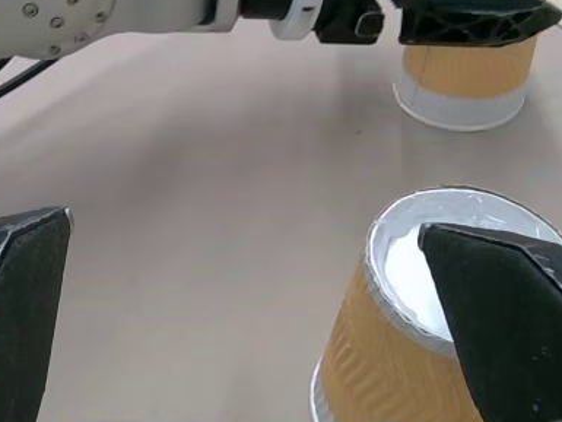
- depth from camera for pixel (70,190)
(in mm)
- Around 280 millimeters
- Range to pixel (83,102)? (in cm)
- Around 32.7 centimeters
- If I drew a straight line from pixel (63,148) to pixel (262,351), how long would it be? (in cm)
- Around 16.2 centimeters
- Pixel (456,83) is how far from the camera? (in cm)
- Around 29.7 centimeters
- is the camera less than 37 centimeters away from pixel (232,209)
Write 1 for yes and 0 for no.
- 1
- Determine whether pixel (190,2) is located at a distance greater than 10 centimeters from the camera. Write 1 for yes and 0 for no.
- 1
